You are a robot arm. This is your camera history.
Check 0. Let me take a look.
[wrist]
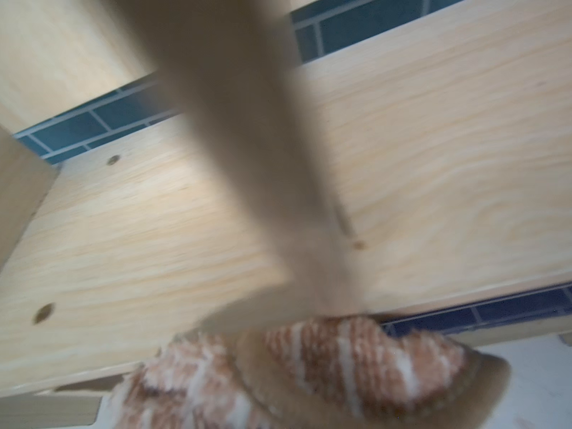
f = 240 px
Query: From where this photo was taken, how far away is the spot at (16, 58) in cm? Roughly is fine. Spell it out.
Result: fifteen centimetres
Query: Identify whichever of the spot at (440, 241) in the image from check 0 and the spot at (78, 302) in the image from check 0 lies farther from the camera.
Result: the spot at (78, 302) in the image from check 0
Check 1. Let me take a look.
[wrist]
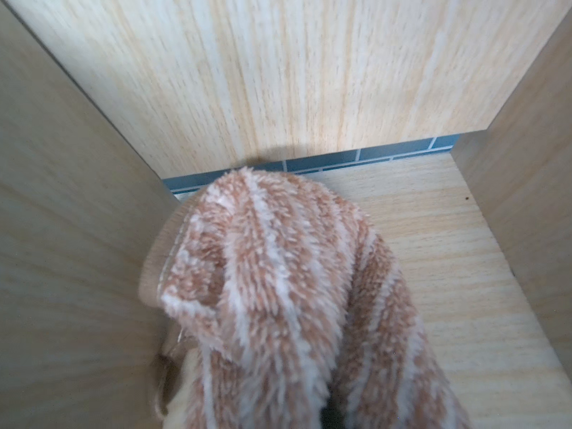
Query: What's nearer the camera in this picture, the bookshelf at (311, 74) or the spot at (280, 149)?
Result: the bookshelf at (311, 74)
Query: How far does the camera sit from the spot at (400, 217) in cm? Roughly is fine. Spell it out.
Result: fourteen centimetres
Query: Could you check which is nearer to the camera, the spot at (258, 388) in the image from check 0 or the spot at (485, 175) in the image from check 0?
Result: the spot at (258, 388) in the image from check 0
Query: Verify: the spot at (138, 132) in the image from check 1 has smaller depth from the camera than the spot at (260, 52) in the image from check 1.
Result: nope
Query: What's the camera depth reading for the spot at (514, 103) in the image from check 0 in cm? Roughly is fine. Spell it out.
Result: ten centimetres
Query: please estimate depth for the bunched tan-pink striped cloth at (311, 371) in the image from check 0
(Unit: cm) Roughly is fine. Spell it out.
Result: eight centimetres
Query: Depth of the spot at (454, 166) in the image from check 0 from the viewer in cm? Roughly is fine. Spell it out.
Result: nine centimetres
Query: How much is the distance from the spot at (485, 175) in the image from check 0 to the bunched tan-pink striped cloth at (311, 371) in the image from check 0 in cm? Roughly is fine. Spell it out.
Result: nine centimetres
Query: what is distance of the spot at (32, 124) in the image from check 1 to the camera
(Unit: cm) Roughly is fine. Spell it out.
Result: seven centimetres
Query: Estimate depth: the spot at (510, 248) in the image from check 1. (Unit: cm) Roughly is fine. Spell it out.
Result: twelve centimetres
